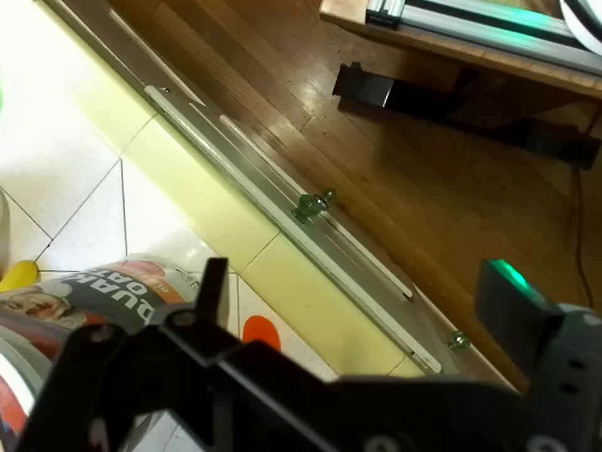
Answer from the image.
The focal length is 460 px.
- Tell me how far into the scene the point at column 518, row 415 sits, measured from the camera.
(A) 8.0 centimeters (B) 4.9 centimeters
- (A) 8.0 centimeters
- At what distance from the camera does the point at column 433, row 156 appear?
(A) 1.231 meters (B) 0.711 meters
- (A) 1.231 meters
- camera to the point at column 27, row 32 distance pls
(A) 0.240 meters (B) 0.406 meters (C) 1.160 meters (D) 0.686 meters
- (B) 0.406 meters
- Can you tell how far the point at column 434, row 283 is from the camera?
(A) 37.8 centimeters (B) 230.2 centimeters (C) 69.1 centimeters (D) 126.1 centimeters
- (D) 126.1 centimeters
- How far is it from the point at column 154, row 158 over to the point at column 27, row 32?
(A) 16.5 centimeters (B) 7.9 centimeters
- (A) 16.5 centimeters
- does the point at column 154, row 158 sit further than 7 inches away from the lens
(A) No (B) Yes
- (B) Yes
